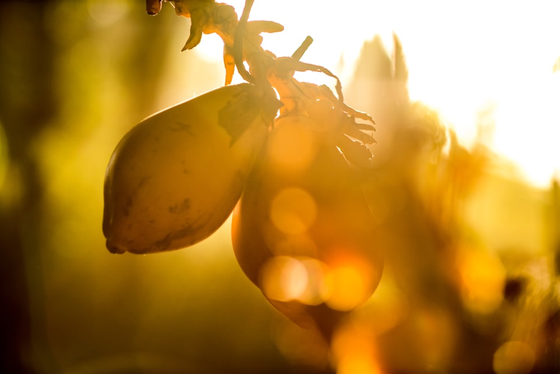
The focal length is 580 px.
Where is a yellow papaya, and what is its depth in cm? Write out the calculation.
Position in the image: (185, 169)
Edges: (107, 246), (270, 88)
Size in the image = sqrt((270 - 107)**2 + (246 - 88)**2) = 227 px
Actual size ~ 14.5 cm
Depth = focal length * actual size / size in the image = 580 * 14.5 / 227 = 37.0 cm
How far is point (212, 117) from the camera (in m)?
0.380
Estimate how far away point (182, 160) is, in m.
0.368
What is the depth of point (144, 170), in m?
0.366
